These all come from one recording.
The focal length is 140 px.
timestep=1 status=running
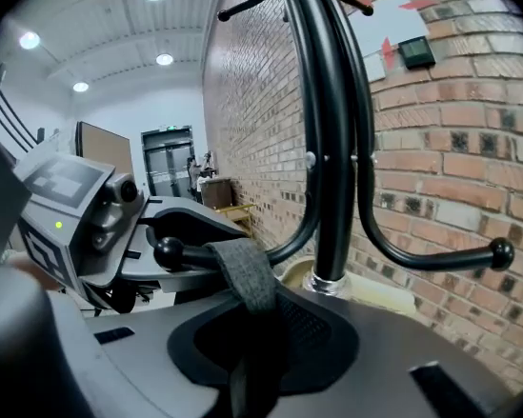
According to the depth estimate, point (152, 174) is 443 cm from the camera.
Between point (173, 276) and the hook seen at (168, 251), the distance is 2 cm.
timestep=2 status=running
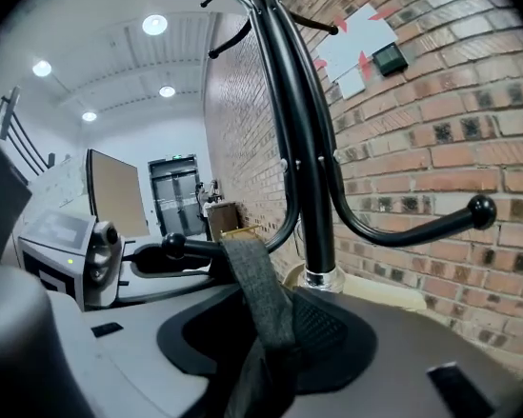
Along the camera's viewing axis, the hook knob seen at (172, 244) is 11 cm out.
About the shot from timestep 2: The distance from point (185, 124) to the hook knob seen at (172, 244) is 615 cm.
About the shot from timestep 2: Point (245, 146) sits 139 cm from the camera.
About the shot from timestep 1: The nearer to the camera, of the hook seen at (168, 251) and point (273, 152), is the hook seen at (168, 251).
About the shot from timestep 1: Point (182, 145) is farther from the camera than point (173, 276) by 444 cm.
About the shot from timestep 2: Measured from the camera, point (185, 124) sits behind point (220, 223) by 264 cm.
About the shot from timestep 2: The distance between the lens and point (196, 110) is 466 cm.
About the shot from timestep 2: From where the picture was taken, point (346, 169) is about 47 cm away.
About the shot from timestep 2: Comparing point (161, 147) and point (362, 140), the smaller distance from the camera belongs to point (362, 140).
